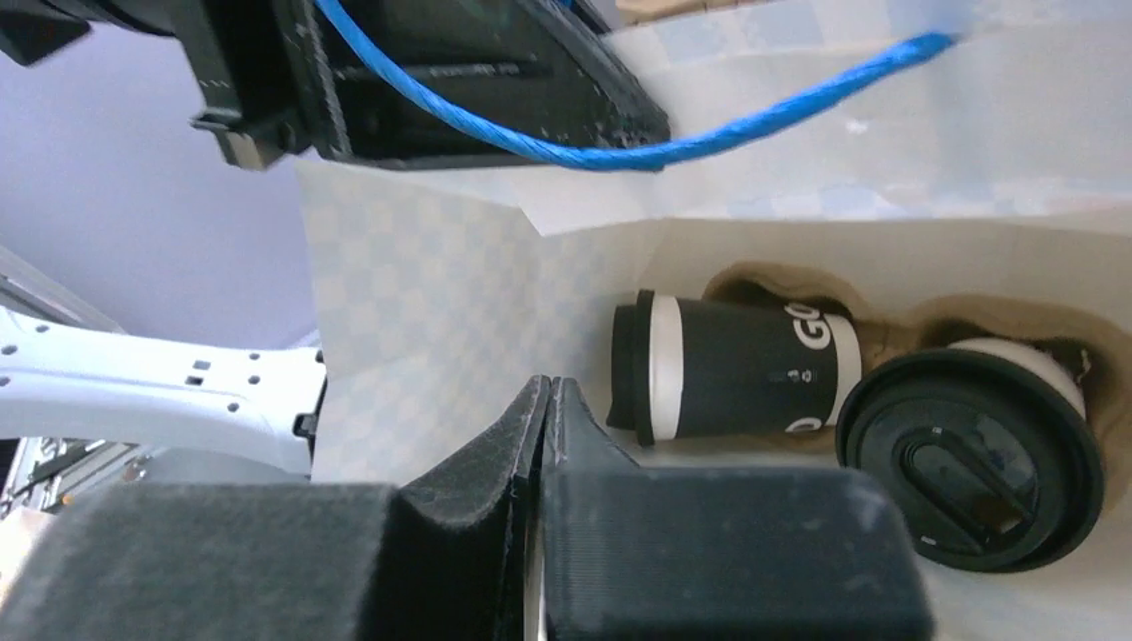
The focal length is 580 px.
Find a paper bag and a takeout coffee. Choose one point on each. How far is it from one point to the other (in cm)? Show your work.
Paper bag: pixel (933, 206), depth ~ 13.0 cm
Takeout coffee: pixel (729, 367), depth ~ 28.5 cm
Difference in the image plane ~ 5.0 cm
Depth difference = 28.5 - 13.0 = 15.5 cm
Distance = sqrt(difference in the image plane**2 + depth difference**2) = sqrt(5.0**2 + 15.5**2) = 16.3 cm
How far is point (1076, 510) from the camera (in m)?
0.201
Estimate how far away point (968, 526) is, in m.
0.225
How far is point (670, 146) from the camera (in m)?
0.138
